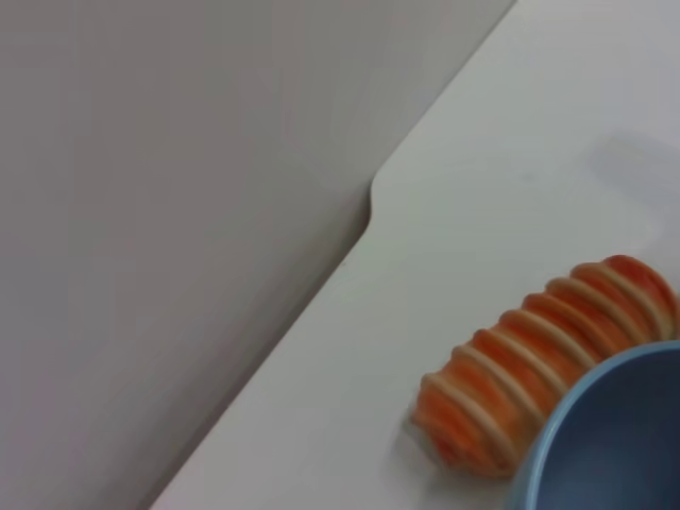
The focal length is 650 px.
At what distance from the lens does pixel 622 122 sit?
0.462 meters

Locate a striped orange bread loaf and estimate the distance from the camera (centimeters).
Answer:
(542, 362), 30.1 centimeters

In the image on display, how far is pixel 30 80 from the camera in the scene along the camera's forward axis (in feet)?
0.789

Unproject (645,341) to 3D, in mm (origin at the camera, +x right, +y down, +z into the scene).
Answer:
(148, 40, 311)

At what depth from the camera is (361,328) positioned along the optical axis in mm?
385

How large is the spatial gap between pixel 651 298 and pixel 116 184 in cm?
25.8

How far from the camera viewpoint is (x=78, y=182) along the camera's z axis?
0.271 m

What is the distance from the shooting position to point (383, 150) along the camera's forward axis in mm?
475

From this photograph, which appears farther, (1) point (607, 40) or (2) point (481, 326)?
(1) point (607, 40)

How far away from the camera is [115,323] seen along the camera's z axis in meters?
0.312

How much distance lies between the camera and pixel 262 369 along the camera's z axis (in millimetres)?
380

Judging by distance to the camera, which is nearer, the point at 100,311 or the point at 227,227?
the point at 100,311

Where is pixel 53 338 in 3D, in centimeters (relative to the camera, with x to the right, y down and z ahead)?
(-12.2, 3.5, 28.5)

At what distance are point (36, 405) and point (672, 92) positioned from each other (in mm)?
458

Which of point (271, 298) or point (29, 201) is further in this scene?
point (271, 298)

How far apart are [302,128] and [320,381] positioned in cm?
15.0

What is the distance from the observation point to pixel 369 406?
34.9 cm

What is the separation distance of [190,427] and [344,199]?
182 mm
